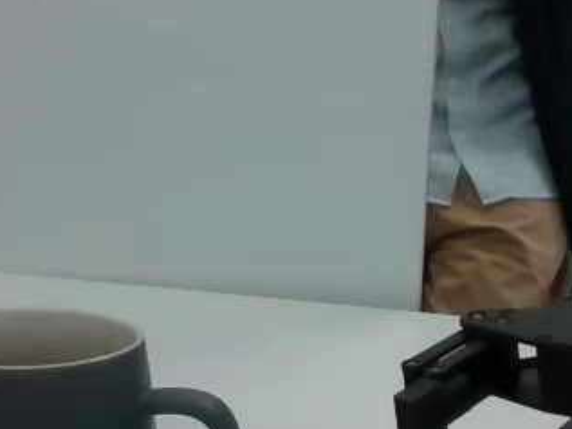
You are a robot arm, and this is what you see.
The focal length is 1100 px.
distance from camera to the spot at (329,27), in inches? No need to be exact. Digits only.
30
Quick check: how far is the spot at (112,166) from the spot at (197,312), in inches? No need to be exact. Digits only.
5
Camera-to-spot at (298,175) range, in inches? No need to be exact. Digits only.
31
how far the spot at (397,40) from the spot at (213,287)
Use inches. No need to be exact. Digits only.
9
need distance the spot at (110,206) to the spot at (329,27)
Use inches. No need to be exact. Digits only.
8
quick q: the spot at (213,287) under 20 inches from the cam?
No.
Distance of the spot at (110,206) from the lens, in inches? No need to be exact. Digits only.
33
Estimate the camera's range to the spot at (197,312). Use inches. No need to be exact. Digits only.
30
